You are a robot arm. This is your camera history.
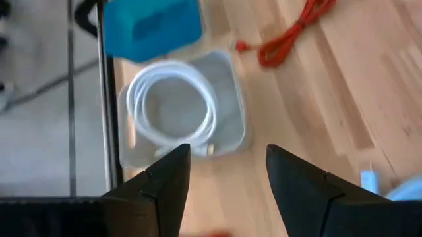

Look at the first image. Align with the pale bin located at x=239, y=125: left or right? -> Right.
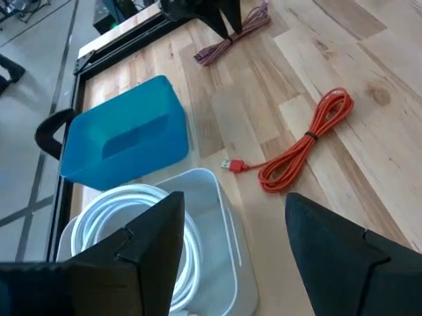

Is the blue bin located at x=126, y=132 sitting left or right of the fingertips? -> Left.
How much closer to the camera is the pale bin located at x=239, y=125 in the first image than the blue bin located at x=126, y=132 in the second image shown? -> 15.7 cm.
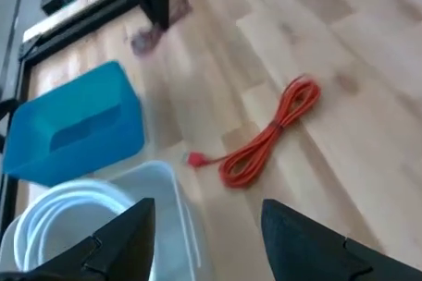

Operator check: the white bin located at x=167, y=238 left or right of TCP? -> Left.
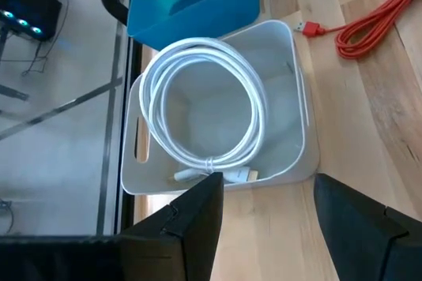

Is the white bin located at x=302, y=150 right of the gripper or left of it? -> Right.
